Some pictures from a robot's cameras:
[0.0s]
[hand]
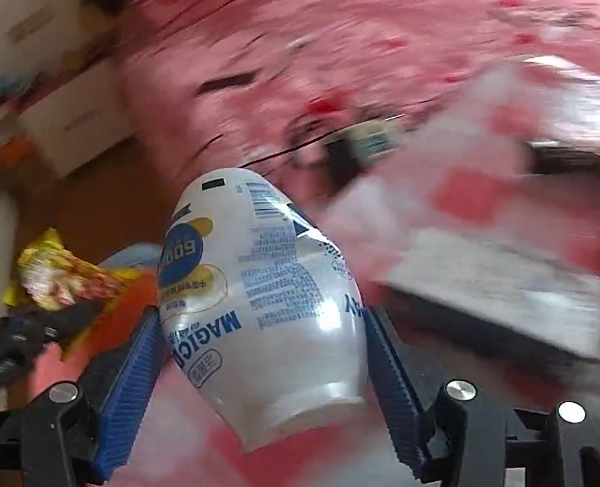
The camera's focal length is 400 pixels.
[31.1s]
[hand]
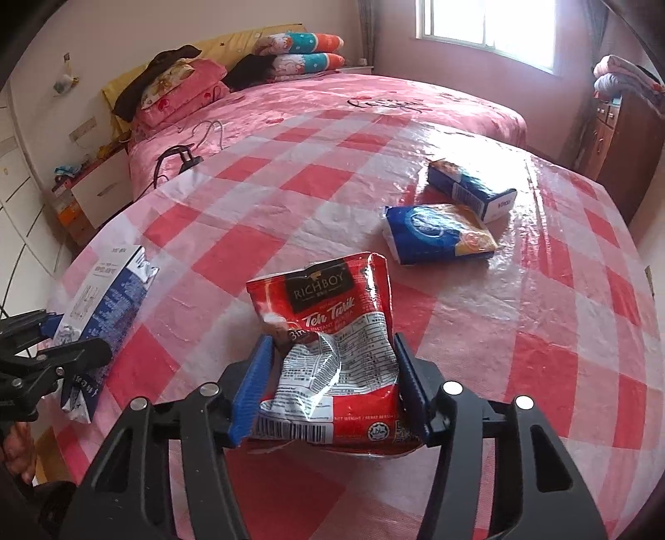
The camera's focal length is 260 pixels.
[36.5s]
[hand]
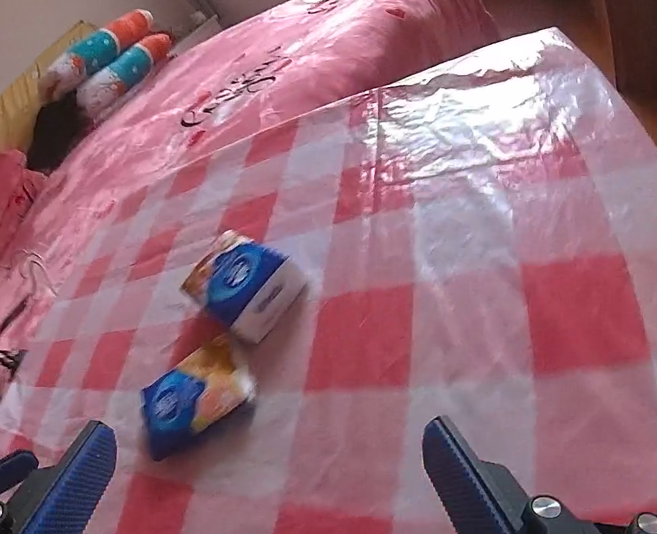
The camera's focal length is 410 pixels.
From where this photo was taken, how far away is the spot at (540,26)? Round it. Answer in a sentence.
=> It's about 146 centimetres away.
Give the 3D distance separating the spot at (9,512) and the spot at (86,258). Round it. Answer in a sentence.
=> My estimate is 48 centimetres.
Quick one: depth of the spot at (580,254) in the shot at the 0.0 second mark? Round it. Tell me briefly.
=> Estimated at 23 centimetres.
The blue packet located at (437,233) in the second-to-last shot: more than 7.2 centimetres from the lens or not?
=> Yes
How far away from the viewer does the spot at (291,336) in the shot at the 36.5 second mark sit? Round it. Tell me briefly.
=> Maybe 23 centimetres.
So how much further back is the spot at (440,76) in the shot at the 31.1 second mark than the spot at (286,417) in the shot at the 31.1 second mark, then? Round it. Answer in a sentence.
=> That's about 173 centimetres.
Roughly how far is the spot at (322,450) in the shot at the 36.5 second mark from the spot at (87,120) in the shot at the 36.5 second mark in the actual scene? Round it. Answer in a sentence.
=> I'd say 217 centimetres.
